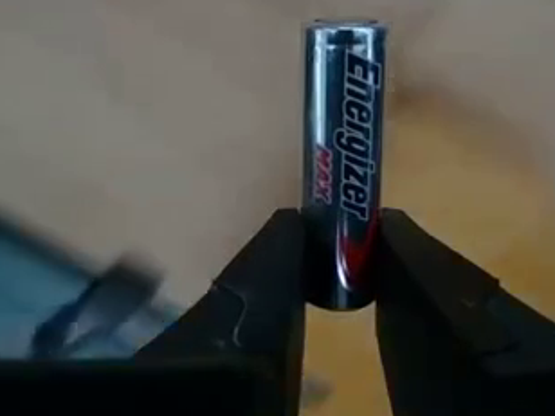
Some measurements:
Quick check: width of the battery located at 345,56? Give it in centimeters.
1.2 cm
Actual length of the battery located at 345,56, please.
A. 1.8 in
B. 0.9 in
A. 1.8 in
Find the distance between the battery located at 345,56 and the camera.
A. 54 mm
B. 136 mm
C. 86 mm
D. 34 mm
C. 86 mm
